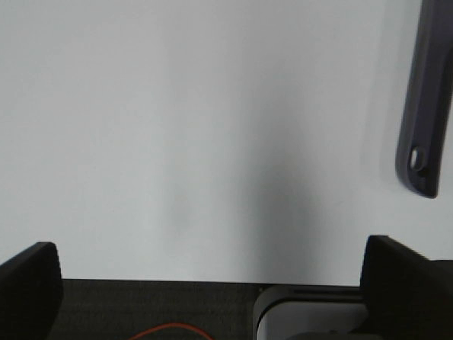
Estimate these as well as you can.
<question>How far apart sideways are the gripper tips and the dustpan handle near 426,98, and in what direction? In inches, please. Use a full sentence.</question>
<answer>The lateral offset of the dustpan handle near 426,98 from the gripper fingertips is 7.7 inches to the right.</answer>
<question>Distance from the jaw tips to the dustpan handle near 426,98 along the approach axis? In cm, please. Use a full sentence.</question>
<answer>Along where the gripper points, the separation between its tips and the dustpan handle near 426,98 is 23.0 centimeters.</answer>
